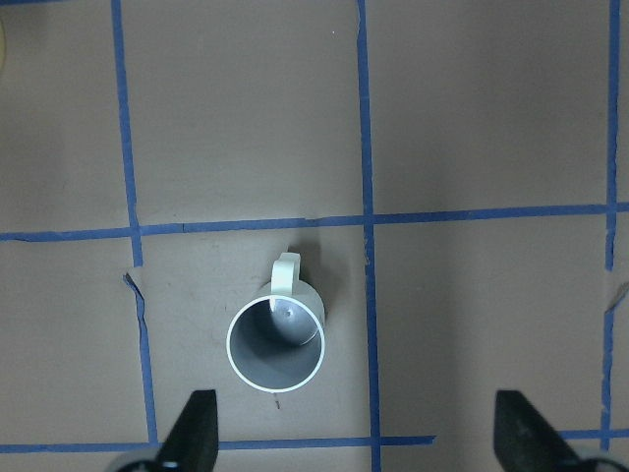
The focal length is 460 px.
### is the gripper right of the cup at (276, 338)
Yes

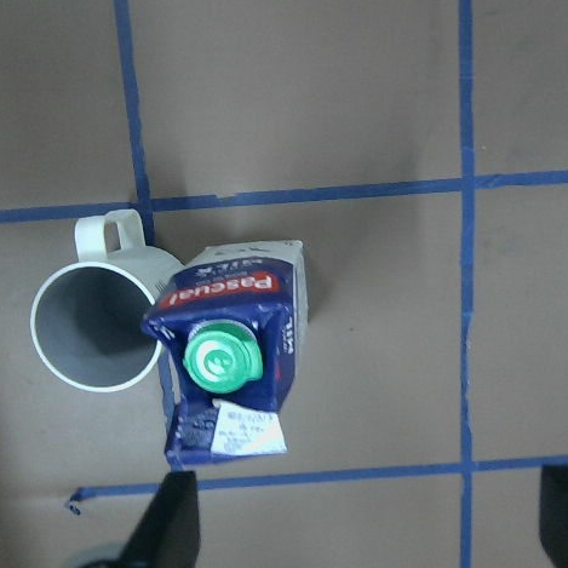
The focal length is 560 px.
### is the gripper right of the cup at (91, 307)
Yes

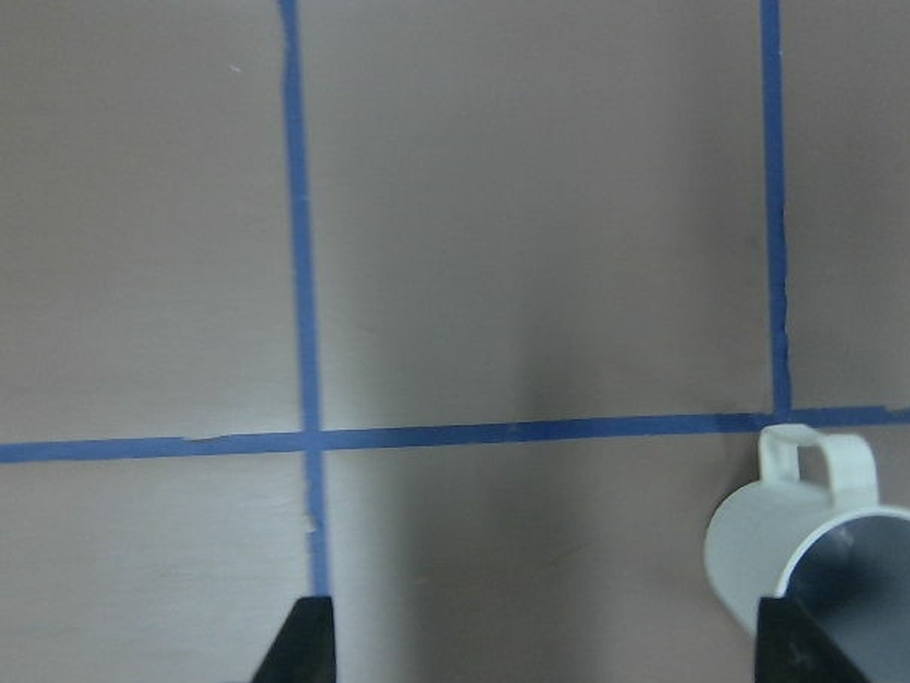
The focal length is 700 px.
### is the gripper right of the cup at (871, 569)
No

